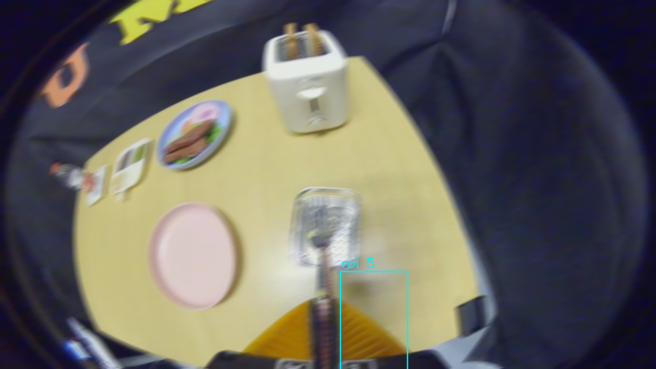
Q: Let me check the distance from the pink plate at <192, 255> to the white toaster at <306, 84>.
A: It comes to 38.0cm.
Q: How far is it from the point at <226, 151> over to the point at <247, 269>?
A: That's roughly 27.8cm.
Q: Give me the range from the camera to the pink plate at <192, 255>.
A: Estimated at 31.3cm.
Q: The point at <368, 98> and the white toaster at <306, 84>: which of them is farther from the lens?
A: Probably the point at <368, 98>.
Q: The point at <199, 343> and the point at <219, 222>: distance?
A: Estimated: 27.9cm.
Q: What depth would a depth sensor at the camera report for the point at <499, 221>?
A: The camera is 68.4cm from the point at <499, 221>.
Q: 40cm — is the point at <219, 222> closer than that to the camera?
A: yes
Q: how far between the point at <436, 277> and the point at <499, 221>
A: I'd say 68.2cm.
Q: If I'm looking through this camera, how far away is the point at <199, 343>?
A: About 23.1cm.
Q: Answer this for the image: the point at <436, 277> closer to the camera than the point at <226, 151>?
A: yes
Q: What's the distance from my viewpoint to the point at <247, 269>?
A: I'd say 30.6cm.
